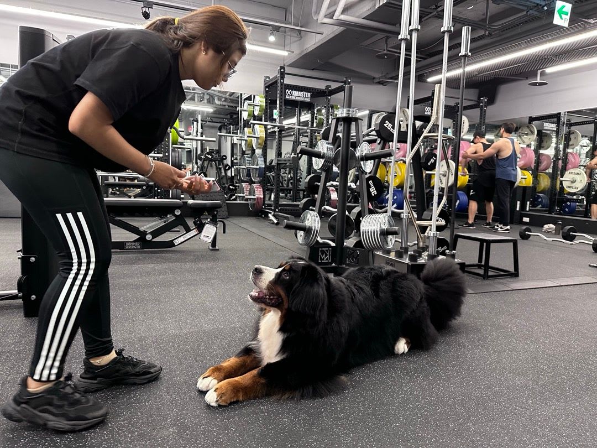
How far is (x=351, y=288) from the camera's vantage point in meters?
1.56

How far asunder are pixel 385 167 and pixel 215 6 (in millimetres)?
6059

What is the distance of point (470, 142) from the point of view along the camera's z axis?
736cm

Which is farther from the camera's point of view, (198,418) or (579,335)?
(579,335)

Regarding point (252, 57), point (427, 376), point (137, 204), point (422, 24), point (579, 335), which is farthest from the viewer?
point (252, 57)

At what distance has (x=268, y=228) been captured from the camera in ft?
18.8

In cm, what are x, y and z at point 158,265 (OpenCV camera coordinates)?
(-118, 35, 321)

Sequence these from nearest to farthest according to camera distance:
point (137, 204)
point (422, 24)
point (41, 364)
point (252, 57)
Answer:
point (41, 364) → point (137, 204) → point (422, 24) → point (252, 57)

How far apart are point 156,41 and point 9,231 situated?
4.64 meters

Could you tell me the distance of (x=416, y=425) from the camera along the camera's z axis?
1188 mm

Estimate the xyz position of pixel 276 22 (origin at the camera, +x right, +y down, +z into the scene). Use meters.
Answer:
(-0.48, -4.39, 8.27)

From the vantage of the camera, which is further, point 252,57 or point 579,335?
point 252,57

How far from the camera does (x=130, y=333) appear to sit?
5.89 ft

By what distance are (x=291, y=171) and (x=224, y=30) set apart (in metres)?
8.63

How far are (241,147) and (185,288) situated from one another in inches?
283

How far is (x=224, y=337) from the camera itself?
70.2 inches

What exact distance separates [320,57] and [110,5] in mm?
4484

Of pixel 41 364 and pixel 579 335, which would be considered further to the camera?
pixel 579 335

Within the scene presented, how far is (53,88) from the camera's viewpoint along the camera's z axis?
995 millimetres

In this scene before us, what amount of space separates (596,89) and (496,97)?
2.42m

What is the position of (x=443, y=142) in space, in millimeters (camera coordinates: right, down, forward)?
(1108, -625, 2908)

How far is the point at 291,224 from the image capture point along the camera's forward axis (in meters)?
2.82

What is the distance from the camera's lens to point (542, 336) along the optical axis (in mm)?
1981
